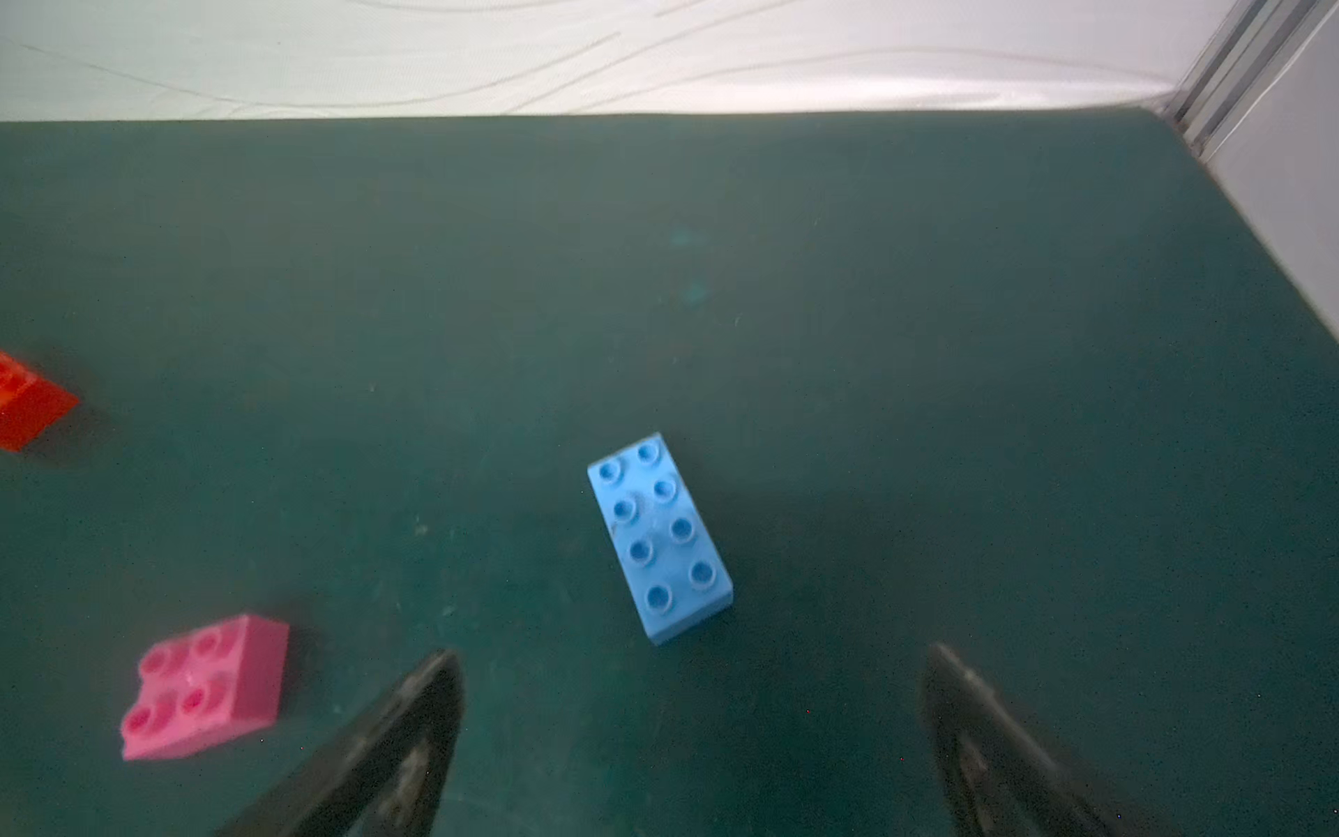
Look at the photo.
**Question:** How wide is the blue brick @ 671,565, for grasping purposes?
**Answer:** Approximately 1.3 inches

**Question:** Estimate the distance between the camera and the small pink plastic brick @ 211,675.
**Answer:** Approximately 6.4 inches

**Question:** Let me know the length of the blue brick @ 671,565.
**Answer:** Approximately 2.6 inches

